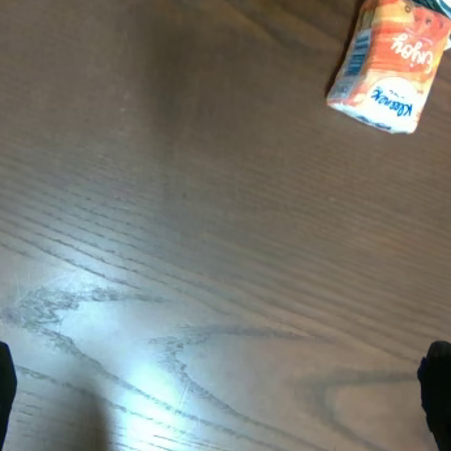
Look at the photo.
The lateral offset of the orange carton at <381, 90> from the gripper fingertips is 0.100m right.
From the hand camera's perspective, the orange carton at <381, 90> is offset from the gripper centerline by 0.029m up.
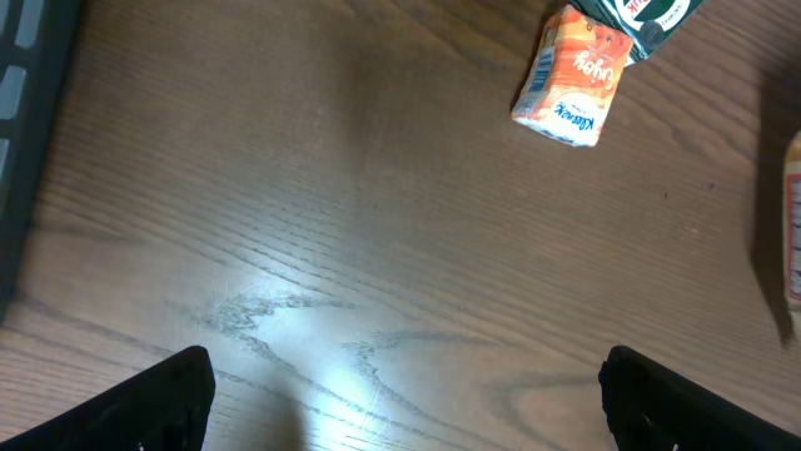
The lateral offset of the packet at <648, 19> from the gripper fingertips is 0.156m right.
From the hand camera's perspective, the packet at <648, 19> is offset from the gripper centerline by 0.078m up.
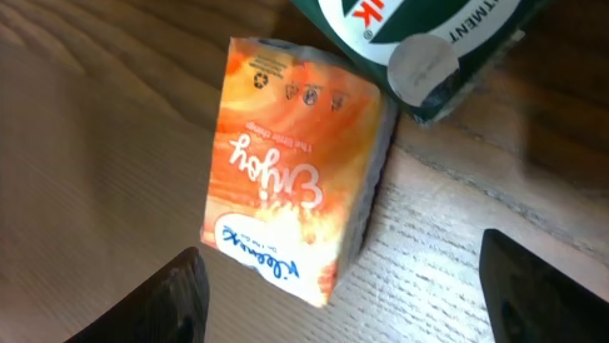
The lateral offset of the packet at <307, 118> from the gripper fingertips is 0.006m left.
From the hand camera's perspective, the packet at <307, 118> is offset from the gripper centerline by 0.028m up.
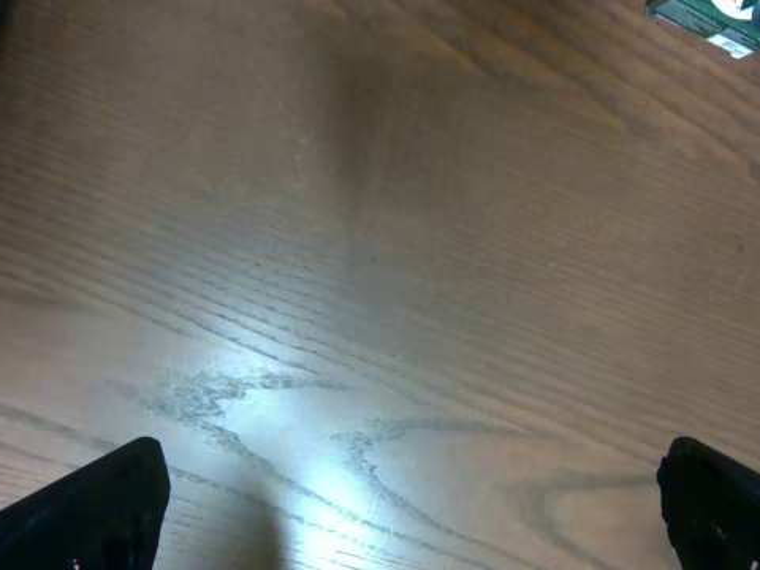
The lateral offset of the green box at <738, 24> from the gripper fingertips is 0.167m right.
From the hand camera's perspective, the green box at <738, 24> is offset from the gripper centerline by 0.078m up.
